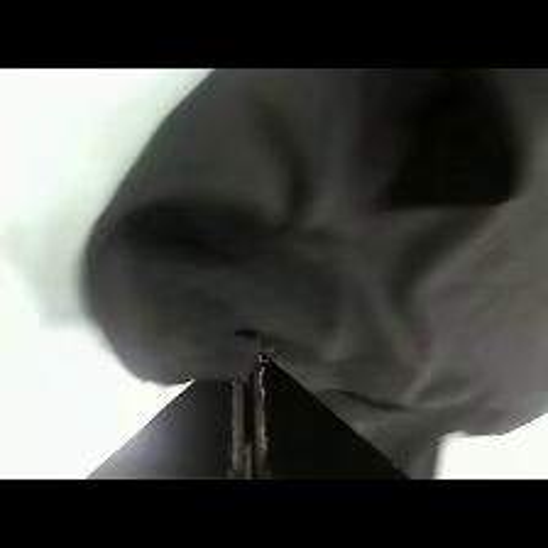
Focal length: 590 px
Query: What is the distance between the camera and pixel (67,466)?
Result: Roughly 0.19 m.
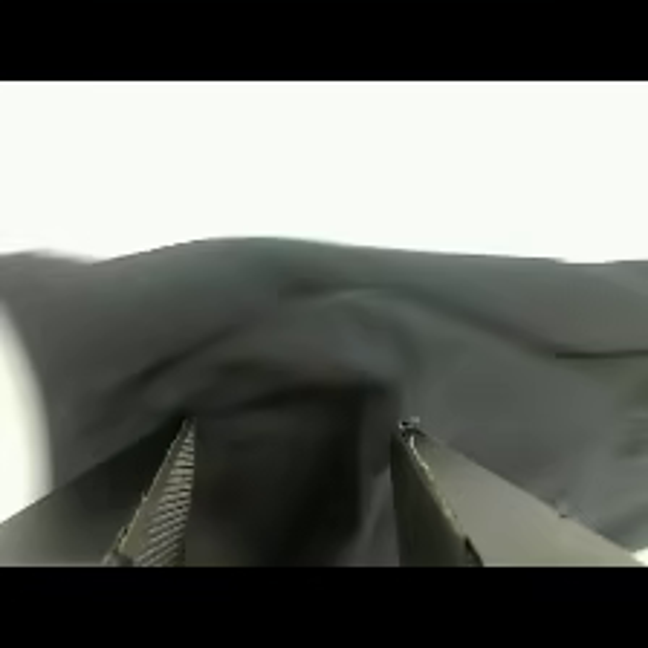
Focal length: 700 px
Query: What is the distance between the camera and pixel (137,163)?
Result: Roughly 0.16 m.
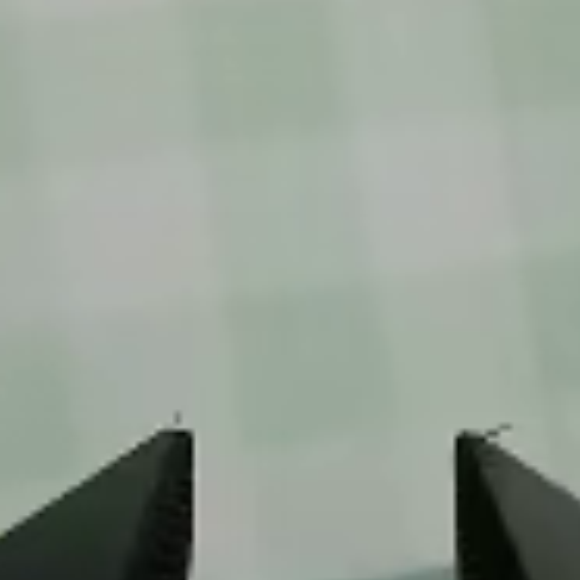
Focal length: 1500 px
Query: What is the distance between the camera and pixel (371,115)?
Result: Roughly 0.38 m.
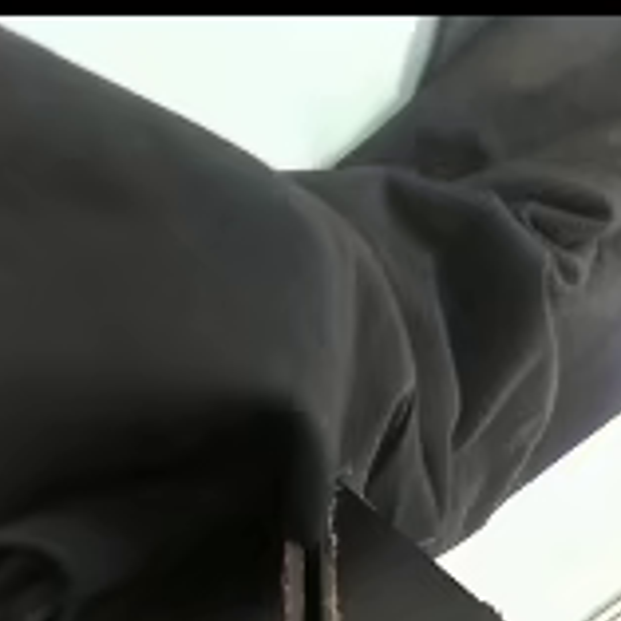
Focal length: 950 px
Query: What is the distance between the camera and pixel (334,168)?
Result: Roughly 0.26 m.
